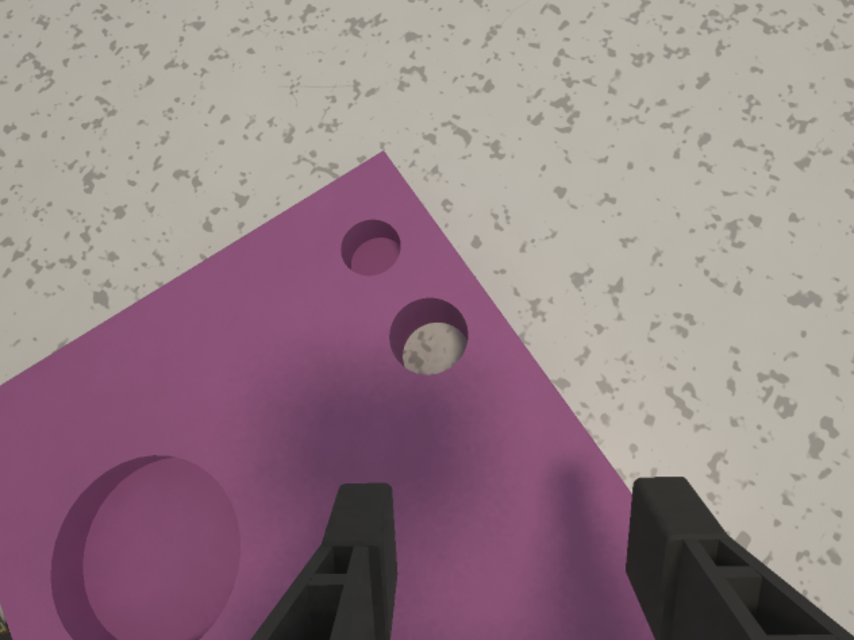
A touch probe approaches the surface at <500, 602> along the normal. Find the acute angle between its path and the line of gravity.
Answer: 0 degrees
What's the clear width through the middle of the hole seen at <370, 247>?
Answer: 0.7 inches
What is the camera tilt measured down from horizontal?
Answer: 73 degrees
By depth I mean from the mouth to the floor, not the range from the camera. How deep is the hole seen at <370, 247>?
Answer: 0.5 inches
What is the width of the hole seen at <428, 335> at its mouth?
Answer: 0.9 inches
